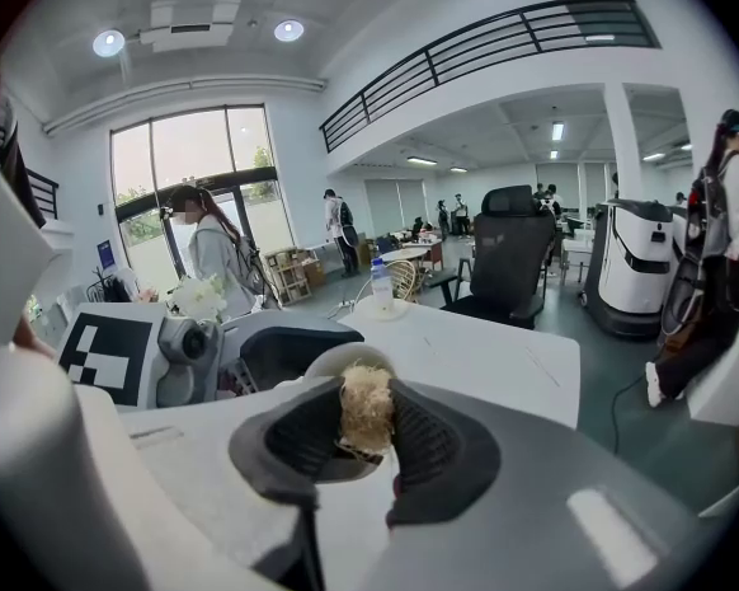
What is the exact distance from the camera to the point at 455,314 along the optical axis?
0.591m

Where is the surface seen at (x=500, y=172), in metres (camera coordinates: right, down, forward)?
(4.134, -3.801, 4.614)

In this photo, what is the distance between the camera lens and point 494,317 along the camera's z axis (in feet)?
3.333

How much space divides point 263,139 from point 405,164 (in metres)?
3.879

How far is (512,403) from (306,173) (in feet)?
16.821

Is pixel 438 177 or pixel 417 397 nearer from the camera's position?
pixel 417 397

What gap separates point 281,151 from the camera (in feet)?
11.428

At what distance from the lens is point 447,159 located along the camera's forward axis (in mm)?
4355

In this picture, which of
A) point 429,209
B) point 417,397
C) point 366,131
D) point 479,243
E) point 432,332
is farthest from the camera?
point 429,209

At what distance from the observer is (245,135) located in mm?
3060

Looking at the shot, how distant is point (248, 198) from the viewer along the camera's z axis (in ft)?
11.724

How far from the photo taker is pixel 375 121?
8.668 feet

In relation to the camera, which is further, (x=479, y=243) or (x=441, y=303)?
(x=441, y=303)

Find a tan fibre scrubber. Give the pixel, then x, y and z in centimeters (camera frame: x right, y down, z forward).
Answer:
(367,409), at (-0.1, 6.4, 9.9)

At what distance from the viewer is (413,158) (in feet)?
12.488

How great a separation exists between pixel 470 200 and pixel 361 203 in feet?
12.032

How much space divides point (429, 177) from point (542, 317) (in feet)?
20.194

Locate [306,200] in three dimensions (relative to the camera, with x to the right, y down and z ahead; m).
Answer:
(-1.499, -2.257, 4.112)
